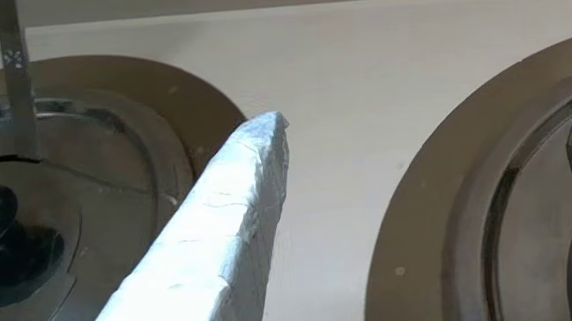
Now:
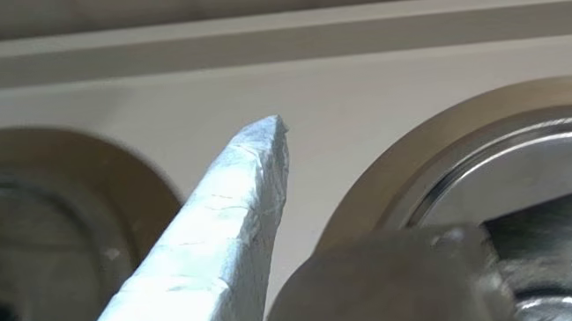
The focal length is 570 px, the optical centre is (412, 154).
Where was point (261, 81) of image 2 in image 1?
[344, 17]
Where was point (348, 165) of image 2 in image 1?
[440, 101]
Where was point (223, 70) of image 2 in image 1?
[304, 6]
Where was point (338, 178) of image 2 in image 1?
[428, 114]
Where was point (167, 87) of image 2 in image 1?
[243, 21]
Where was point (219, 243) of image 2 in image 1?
on the gripper
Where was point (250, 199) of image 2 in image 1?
on the gripper
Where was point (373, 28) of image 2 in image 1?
out of view
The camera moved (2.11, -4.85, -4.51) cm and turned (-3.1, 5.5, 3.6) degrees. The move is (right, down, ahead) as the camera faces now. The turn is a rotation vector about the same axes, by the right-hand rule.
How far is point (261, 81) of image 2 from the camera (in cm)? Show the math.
Match in image 1: (344, 17)
Lens distortion: small
Corrected for the turn = (344, 17) rotated by (3.1, -5.5, -3.6) degrees = (276, -12)
Shift in y = -12 - 81 = -93 px
Pixels from centre = -12 - 154 = -166 px
Depth = (focal length * move down - pixels from centre * move ahead) / shift = (570 * (-4.85) - (-166) * (-4.51)) / (-93) = (-2764.5 - 748.66) / (-93) = -3513.16 / (-93) = 37.8 cm
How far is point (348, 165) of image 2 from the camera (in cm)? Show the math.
Match in image 1: (440, 101)
Lens distortion: small
Corrected for the turn = (440, 101) rotated by (3.1, -5.5, -3.6) degrees = (381, 70)
Shift in y = 70 - 165 = -95 px
Pixels from centre = 70 - 154 = -84 px
Depth = (focal length * move down - pixels from centre * move ahead) / shift = (570 * (-4.85) - (-84) * (-4.51)) / (-95) = (-2764.5 - 378.84) / (-95) = -3143.34 / (-95) = 33.1 cm
